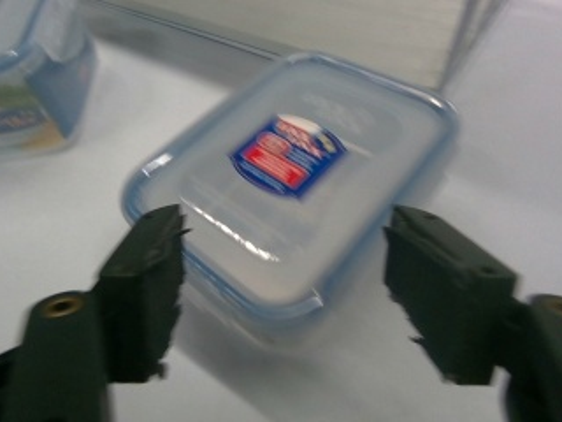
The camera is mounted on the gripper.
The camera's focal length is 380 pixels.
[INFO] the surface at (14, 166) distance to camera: 228 mm
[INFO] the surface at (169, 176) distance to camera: 147 mm
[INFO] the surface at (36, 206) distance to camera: 209 mm
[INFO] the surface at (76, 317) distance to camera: 61 mm
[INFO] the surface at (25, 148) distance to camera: 223 mm
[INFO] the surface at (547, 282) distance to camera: 173 mm
